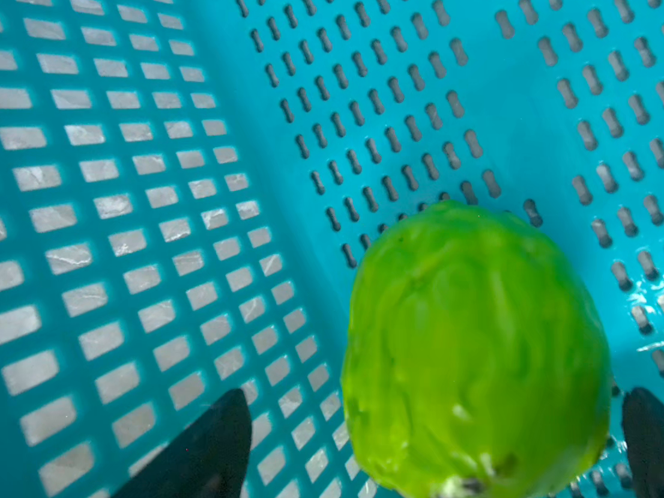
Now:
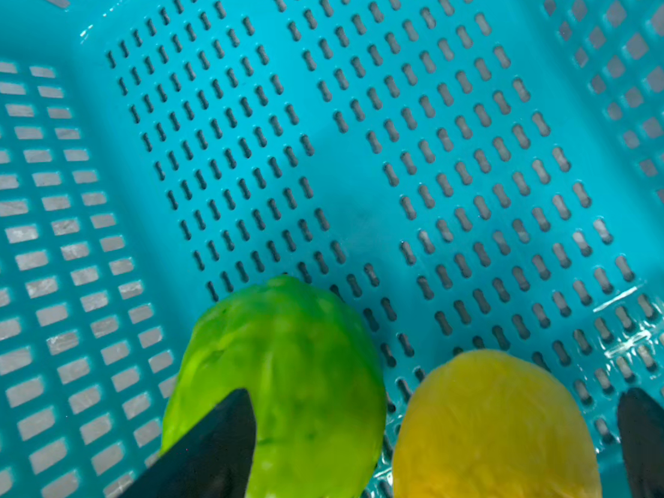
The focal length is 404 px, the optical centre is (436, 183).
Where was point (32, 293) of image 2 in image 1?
[153, 202]
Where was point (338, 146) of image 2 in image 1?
[499, 55]
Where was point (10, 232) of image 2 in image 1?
[124, 128]
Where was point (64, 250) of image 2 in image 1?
[180, 156]
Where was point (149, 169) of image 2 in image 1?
[259, 72]
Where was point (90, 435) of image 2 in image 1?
[224, 369]
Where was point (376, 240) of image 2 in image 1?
[541, 172]
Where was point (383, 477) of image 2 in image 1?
hidden
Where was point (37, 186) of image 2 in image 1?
[146, 78]
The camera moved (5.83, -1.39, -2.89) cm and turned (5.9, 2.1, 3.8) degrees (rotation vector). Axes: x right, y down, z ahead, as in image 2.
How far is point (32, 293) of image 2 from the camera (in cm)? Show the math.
Same point in image 1: (153, 202)
Lens distortion: small
Corrected for the turn = (153, 202) rotated by (-5.9, -2.1, -3.8) degrees = (130, 265)
Shift in x = 130 - 32 = 98 px
Pixels from centre = 130 - 436 = -306 px
Depth = (focal length × move right - pixels from centre × move ahead) / shift = (404 × 5.83 - (-306) × (-2.89)) / 98 = (2355.32 - 884.34) / 98 = 1470.98 / 98 = 15.0 cm
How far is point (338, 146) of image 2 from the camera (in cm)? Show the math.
Same point in image 1: (499, 55)
Lens distortion: small, but non-square pixels can throw off triangulation
Depth ≈ 17.9 cm
